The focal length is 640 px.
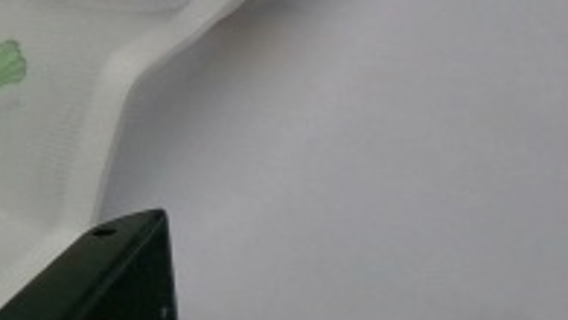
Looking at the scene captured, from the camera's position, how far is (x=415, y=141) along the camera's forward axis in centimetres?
21.1

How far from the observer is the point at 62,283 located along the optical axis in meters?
0.08

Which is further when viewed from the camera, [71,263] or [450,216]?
[450,216]

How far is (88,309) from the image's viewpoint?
0.234 feet

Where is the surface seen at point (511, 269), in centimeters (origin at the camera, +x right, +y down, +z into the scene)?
(6.4, 3.1, 17.1)

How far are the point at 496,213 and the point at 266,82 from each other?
0.308 feet

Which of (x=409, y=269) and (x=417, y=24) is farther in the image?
(x=417, y=24)

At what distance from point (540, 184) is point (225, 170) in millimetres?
100

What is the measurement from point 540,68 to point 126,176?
0.16 meters

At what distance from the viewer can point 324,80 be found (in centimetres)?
23.4

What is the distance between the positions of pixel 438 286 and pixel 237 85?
10.4 cm

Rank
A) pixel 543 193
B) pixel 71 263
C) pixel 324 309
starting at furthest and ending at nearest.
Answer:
pixel 543 193 > pixel 324 309 > pixel 71 263

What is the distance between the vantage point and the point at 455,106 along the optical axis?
8.90 inches

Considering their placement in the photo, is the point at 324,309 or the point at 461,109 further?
the point at 461,109

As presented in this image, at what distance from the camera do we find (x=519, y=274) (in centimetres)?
17.0

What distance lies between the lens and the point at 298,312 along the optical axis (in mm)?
159

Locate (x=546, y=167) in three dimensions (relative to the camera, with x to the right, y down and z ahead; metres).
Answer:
(0.088, 0.002, 0.203)

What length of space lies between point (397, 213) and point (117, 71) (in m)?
0.09

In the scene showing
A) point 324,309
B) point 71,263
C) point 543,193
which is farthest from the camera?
point 543,193

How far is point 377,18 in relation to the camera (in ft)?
0.88

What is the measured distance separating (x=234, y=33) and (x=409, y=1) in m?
0.08

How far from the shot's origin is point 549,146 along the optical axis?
0.691ft

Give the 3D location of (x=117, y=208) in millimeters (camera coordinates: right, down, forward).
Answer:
(-46, 14, 184)
